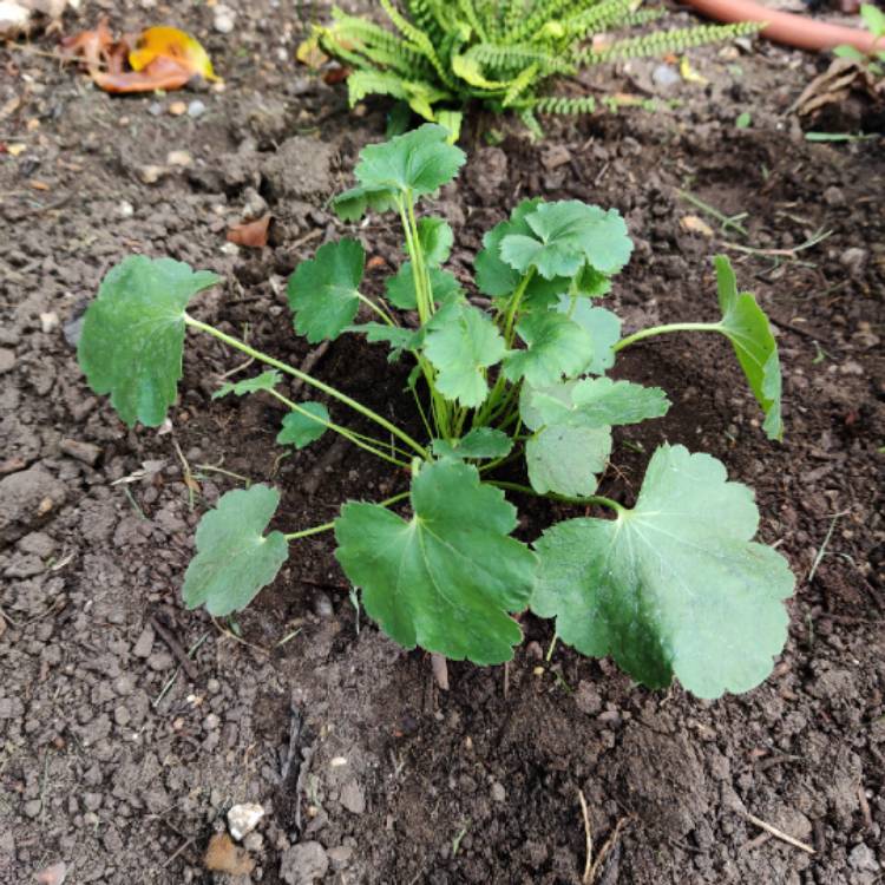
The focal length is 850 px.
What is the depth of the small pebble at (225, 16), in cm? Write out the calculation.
Edge pixels: (224, 4), (224, 34)
True size ~ 2.2 cm
Size in pixels = 34 - 4 = 30 px
Distance = focal length * true size / size in pixels = 850 * 2.2 / 30 = 62.3 cm
